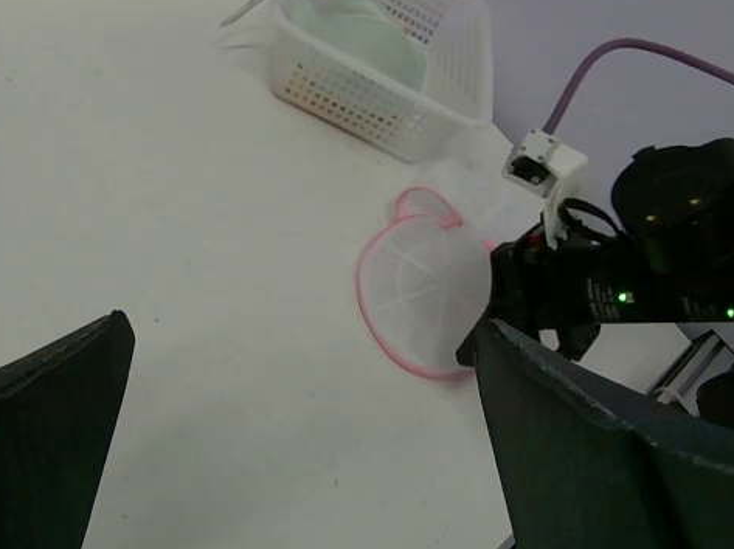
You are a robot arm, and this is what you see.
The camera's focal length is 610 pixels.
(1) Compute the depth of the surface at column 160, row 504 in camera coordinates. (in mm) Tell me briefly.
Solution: The estimated depth of the surface at column 160, row 504 from the camera is 379 millimeters.
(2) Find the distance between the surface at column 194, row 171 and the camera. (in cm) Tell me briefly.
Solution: The surface at column 194, row 171 has a depth from the camera of 55.5 centimeters.
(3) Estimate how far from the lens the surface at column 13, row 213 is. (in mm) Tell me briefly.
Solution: The surface at column 13, row 213 is at a depth of 442 millimeters.
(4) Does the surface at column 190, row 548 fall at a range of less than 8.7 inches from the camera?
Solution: No.
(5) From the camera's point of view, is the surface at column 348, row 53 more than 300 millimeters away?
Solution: Yes.
